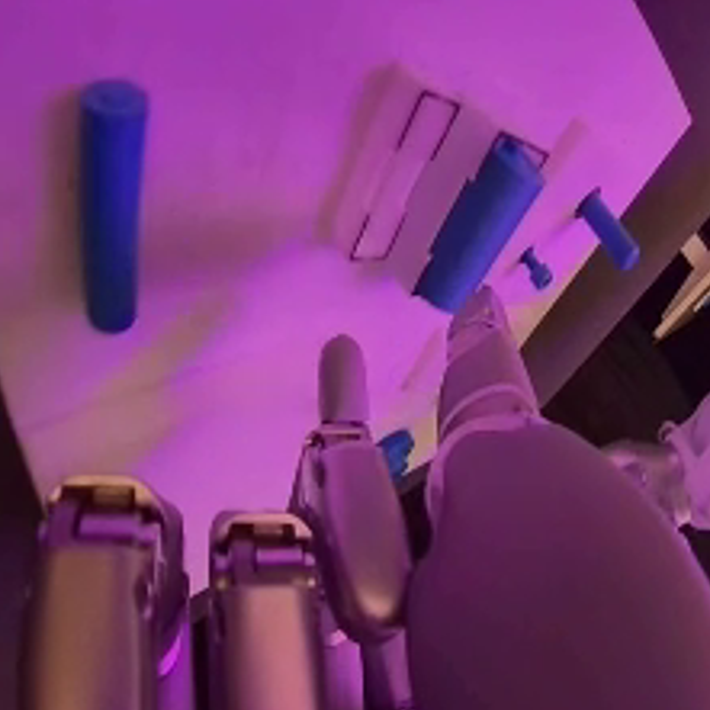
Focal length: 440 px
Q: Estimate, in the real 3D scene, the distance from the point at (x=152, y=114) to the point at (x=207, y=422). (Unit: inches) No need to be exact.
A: about 5 inches
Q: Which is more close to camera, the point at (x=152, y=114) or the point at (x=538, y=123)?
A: the point at (x=152, y=114)
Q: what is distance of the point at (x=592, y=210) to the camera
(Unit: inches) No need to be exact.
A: about 9 inches
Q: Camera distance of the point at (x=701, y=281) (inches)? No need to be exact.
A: about 50 inches
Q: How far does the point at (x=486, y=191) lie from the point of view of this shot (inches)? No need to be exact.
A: about 6 inches
